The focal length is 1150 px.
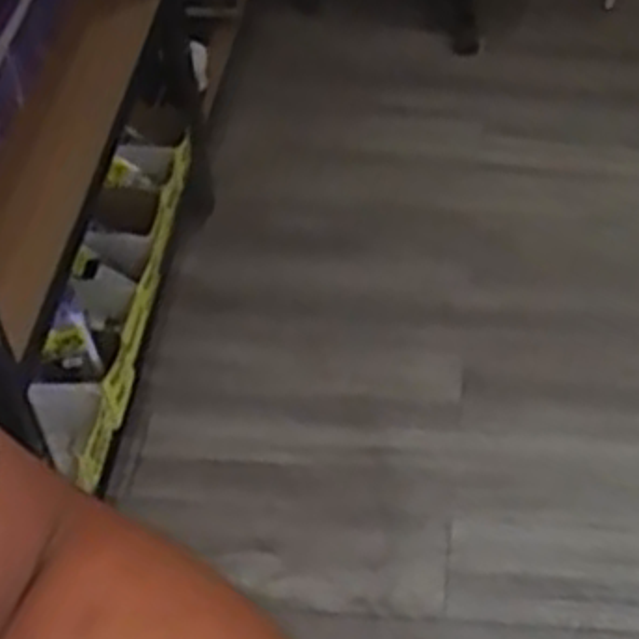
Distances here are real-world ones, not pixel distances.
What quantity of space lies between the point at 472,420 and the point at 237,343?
1.238 feet

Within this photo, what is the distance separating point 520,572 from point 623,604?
135 mm

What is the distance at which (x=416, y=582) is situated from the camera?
4.826ft

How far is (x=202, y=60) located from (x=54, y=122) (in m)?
0.419

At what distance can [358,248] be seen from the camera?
185.9 cm

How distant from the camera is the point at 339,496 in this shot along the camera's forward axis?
1575 mm

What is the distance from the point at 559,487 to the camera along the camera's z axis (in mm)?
1558

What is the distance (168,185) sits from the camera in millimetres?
1689

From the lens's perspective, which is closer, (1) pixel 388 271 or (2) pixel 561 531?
(2) pixel 561 531

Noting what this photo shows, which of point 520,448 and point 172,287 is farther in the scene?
point 172,287

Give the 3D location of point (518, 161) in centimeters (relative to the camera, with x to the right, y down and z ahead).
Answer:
(35.1, -28.0, 199.7)

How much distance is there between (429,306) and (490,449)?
0.894 ft

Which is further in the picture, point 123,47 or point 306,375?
point 306,375

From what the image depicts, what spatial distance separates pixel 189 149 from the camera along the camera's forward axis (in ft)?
5.575

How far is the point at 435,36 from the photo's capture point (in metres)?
2.225

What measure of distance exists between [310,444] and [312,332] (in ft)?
0.663

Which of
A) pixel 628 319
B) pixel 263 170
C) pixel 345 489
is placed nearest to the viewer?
pixel 345 489

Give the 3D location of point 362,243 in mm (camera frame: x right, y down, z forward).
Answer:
(70, -124, 1867)

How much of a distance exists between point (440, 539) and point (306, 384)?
0.329m

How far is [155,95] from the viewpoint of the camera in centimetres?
175.1

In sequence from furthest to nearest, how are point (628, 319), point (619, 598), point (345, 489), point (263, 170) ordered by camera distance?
1. point (263, 170)
2. point (628, 319)
3. point (345, 489)
4. point (619, 598)

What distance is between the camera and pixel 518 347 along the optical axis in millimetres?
1704

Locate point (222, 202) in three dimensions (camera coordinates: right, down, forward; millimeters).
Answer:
(-164, -203, 2018)
